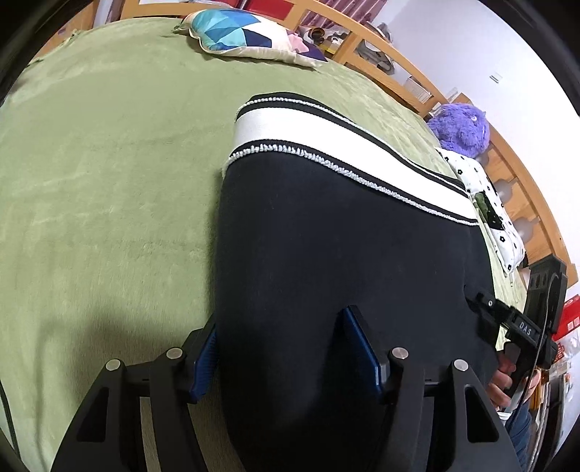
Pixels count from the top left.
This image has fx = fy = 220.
- the point at column 131, row 110 z distance from camera (centimeters): 15.4
- the point at column 328, row 230 to the point at column 397, row 245 straight line (centimeters): 6.5
- 3D dist the point at column 107, row 183 to the point at column 199, row 247 (centimeters): 8.9
- the point at column 406, row 84 depth from viewpoint (centimeters): 114.0
- nearer item, the point at column 233, row 257 vs the point at column 397, row 245: point at column 233, row 257
- the point at column 131, row 110–the point at column 406, row 84 distance (centimeters): 183.6
